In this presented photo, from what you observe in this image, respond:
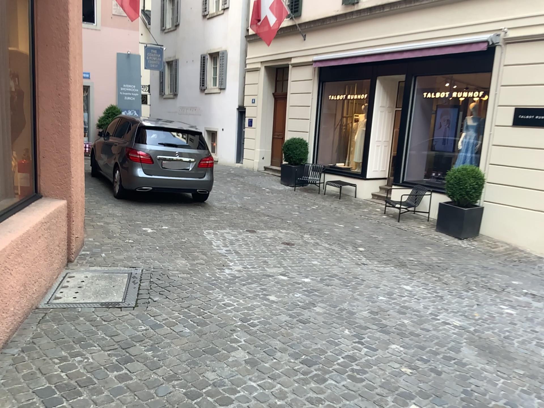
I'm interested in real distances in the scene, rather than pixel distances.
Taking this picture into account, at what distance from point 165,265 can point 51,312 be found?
146 cm

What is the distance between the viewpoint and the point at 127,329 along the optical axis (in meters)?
3.20

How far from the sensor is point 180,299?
151 inches

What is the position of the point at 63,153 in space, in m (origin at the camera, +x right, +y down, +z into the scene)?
(-1.98, -0.50, 4.42)

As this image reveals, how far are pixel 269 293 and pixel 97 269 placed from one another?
169 cm

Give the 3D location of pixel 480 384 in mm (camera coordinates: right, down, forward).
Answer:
(1407, 1194, 3010)

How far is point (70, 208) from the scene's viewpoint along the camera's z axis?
4.57 metres

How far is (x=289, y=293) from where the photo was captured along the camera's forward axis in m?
4.34

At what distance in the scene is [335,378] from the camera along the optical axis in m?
2.82

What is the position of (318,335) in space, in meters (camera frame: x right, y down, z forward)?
(0.39, 0.99, 3.43)

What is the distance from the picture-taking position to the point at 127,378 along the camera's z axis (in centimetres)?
258

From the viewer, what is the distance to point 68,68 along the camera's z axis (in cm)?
428

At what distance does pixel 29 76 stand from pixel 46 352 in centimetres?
272

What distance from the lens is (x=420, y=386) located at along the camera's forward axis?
2.86m

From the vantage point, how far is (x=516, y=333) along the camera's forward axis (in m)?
4.14

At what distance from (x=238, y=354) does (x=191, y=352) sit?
30cm

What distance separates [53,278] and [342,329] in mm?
2507
